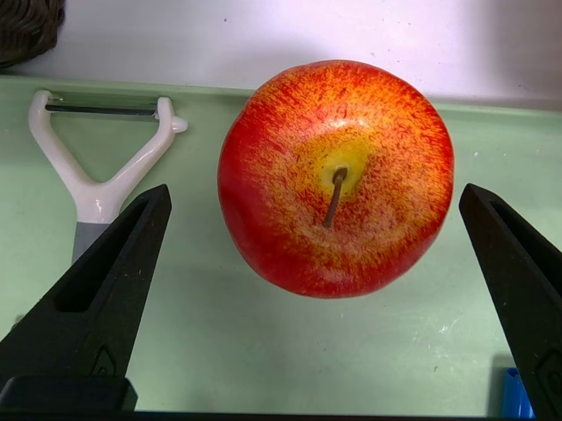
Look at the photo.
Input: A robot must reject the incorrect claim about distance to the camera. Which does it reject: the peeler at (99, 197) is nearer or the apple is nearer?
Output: the peeler is nearer
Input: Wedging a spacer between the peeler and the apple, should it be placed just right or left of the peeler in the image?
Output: right
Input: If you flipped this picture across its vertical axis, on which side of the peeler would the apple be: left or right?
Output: left
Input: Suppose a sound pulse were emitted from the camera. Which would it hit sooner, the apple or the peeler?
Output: the apple
